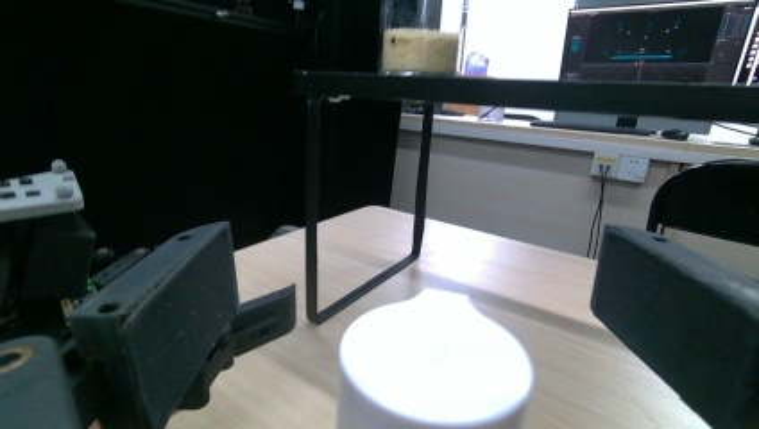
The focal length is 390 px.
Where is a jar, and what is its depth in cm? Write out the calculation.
Location: (423, 24)
Opposite edges: (382, 37), (462, 37)
Span in the image = 462 - 382 = 80 px
True span ~ 5.3 cm
Depth = focal length * true span / span in the image = 390 * 5.3 / 80 = 25.8 cm
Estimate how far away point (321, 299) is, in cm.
39.8
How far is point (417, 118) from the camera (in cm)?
175.9
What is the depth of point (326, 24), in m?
1.513
